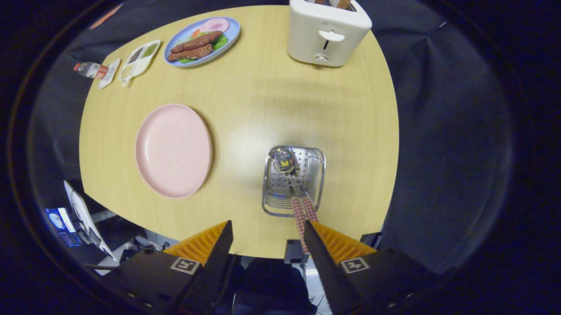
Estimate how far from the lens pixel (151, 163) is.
Its depth is about 283 mm.
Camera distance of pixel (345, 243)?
About 92 mm.
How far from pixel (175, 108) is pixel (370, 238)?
Just about 547 mm.
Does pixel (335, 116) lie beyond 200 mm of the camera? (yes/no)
yes
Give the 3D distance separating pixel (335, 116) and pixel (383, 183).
Roughly 196 mm in a straight line.
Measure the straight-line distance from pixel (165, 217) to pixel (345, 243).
Roughly 397 mm.
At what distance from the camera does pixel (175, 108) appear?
It's roughly 267 mm from the lens.
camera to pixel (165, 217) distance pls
Somewhere near 297 mm.
